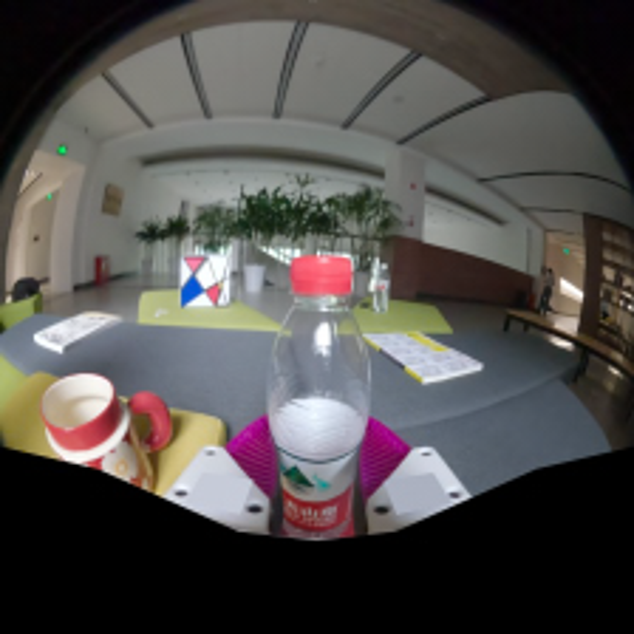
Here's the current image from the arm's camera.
Query: Is point <383, 165> in front of point <403, 389>, as seen from the camera?
Result: no
Query: Estimate the distance from the camera to point <375, 131>. Report lengths in metres. Just the number.
Result: 3.39
Query: What's nearer the camera in this picture, point <445, 162> or point <292, 114>?
Result: point <292, 114>
